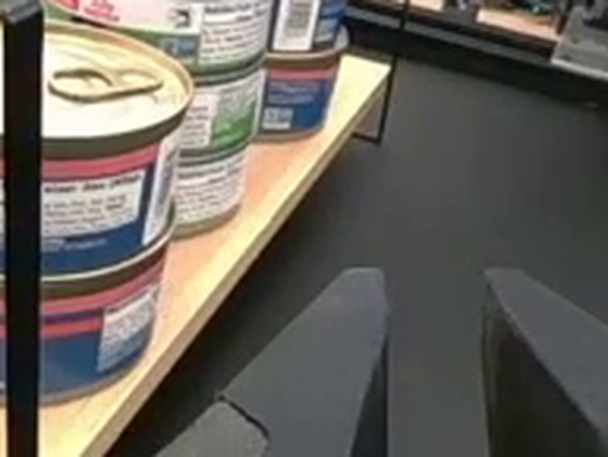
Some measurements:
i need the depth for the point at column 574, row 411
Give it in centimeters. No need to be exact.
roughly 7 centimeters

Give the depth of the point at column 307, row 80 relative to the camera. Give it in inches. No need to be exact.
roughly 18 inches

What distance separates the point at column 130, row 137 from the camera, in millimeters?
roughly 261 millimeters

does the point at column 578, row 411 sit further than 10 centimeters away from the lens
nope

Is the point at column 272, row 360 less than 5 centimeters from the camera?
nope

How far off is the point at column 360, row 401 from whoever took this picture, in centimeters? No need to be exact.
roughly 8 centimeters

